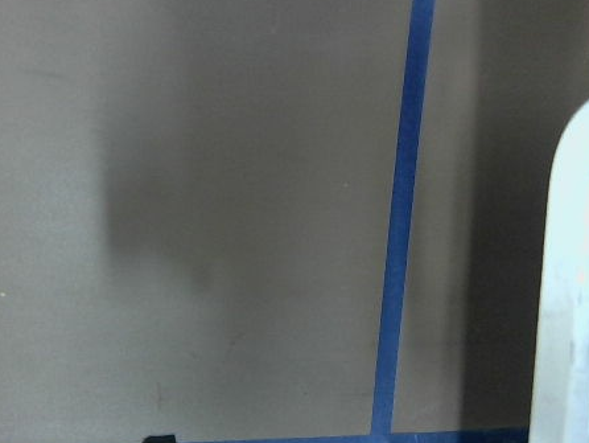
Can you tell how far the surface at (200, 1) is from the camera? approximately 23.9 centimeters
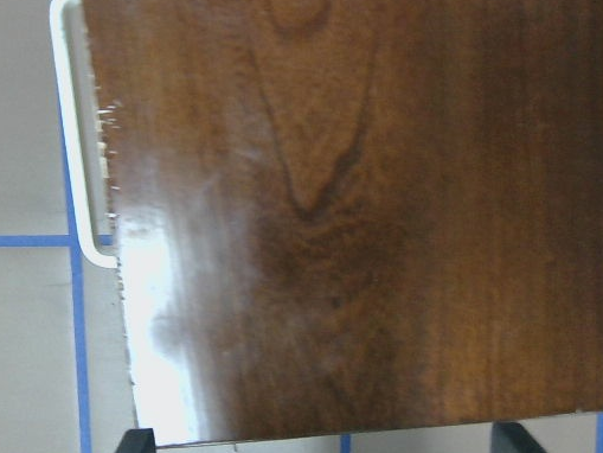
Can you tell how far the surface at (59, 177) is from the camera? approximately 48.1 centimeters
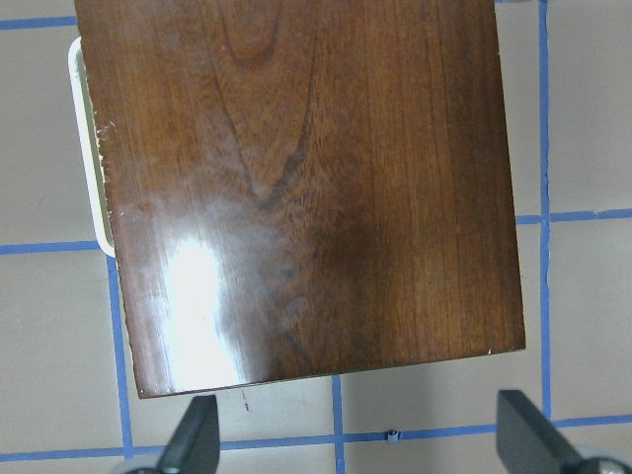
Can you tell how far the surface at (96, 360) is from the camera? approximately 51.6 centimeters
